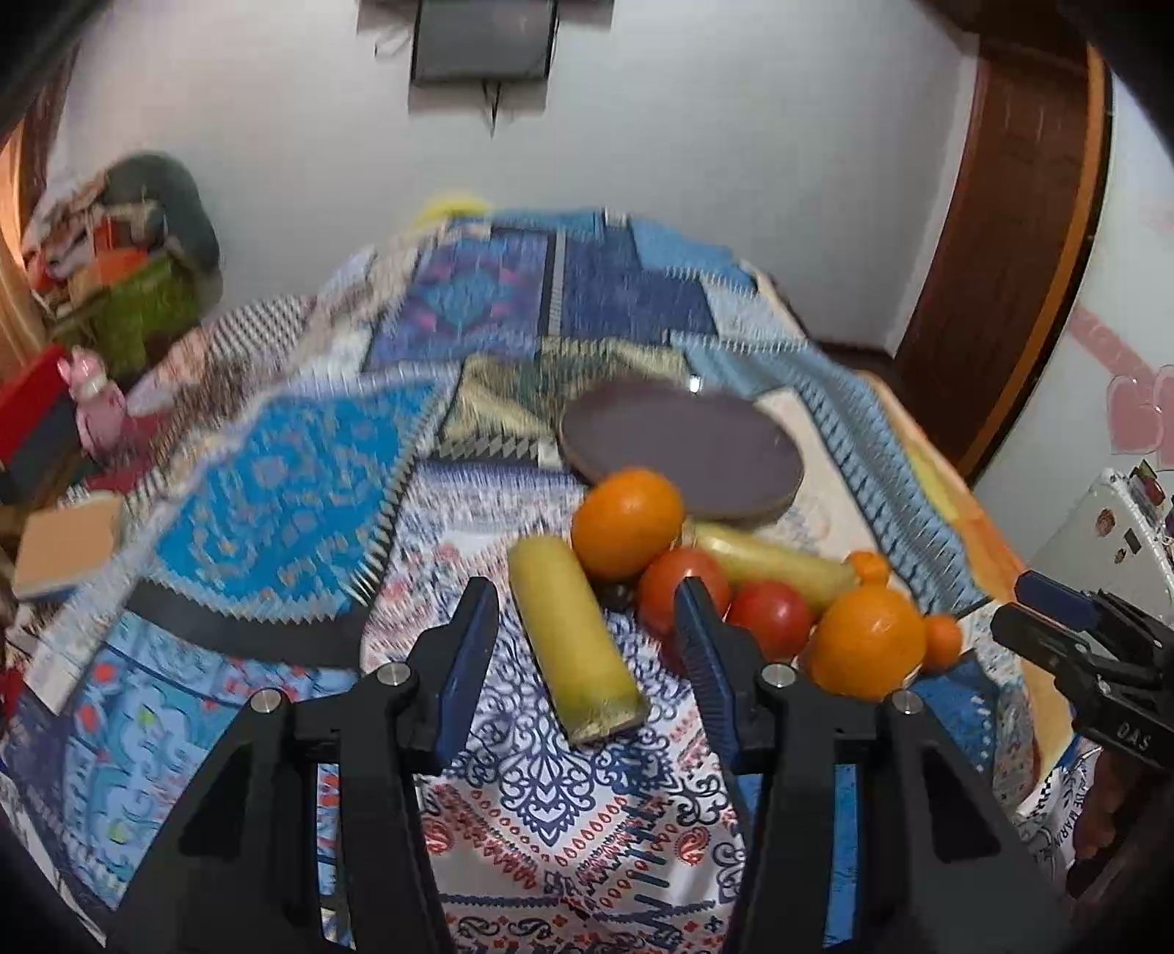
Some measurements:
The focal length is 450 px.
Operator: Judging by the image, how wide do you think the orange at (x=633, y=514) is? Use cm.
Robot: 6.2
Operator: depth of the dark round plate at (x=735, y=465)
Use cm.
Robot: 33.8
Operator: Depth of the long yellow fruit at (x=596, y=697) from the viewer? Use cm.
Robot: 16.2
